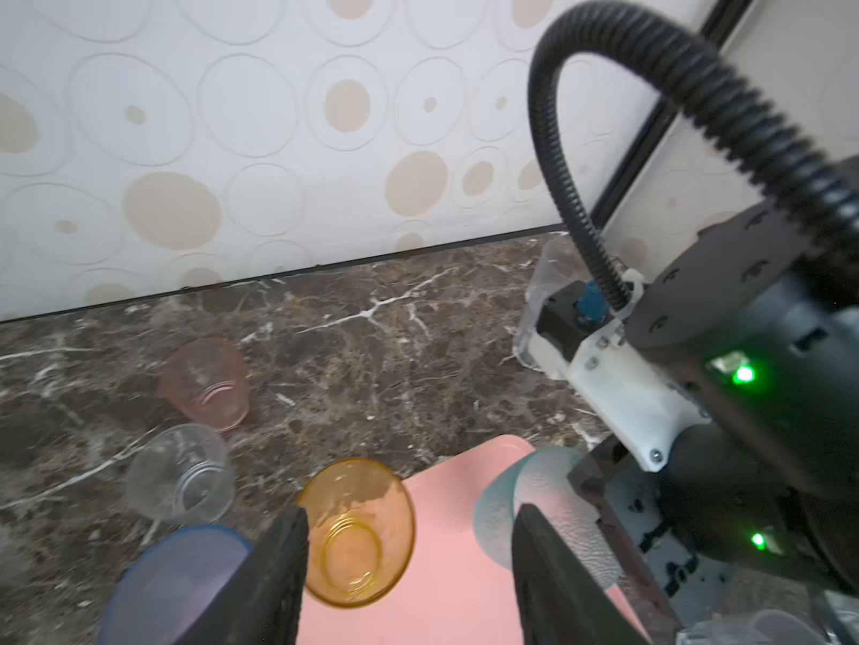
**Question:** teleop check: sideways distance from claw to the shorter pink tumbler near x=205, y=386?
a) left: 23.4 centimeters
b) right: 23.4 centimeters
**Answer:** a)

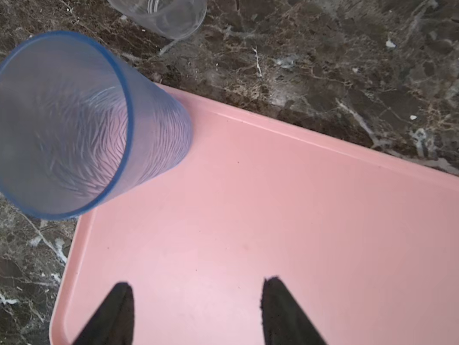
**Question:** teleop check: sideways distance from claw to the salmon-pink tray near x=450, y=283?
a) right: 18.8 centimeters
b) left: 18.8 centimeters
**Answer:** a)

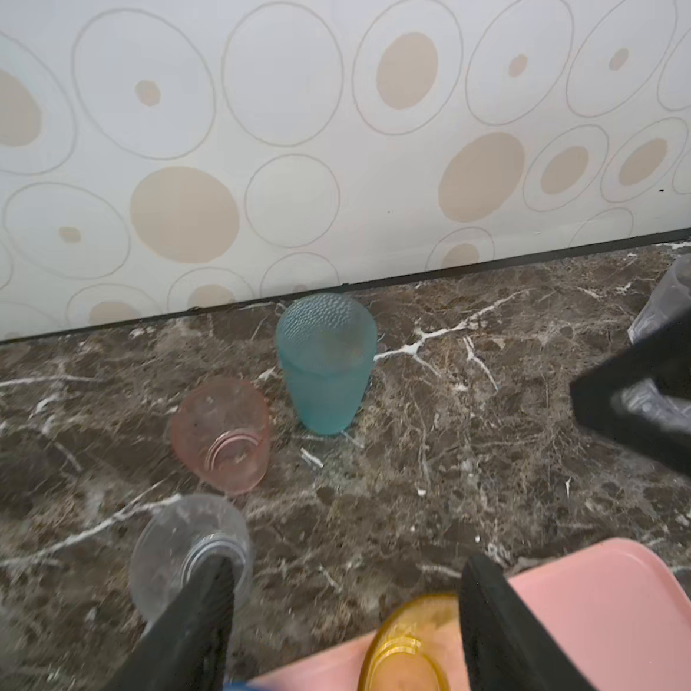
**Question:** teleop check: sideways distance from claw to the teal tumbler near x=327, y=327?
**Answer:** left: 1.1 centimeters

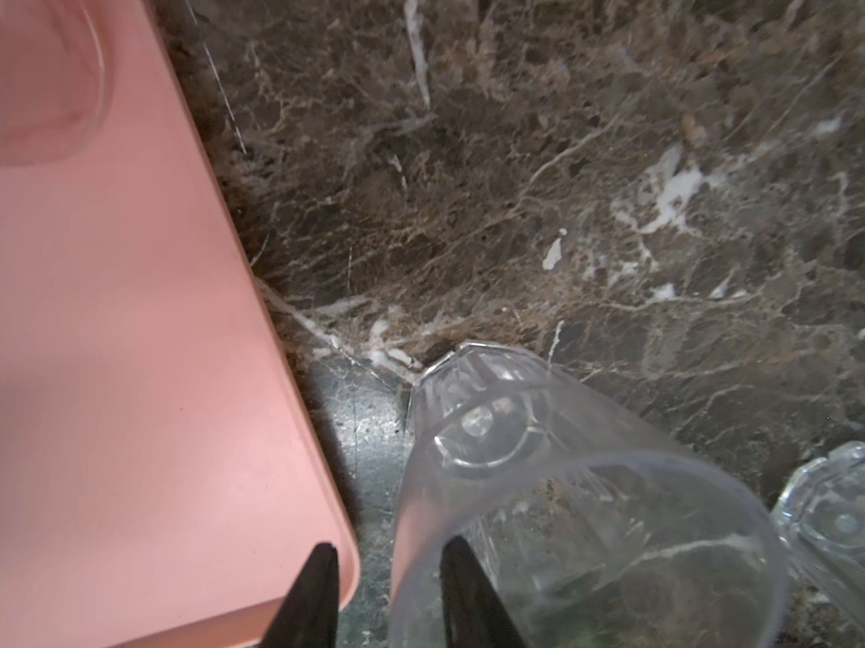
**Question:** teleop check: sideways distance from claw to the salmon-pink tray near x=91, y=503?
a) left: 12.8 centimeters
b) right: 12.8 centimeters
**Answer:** a)

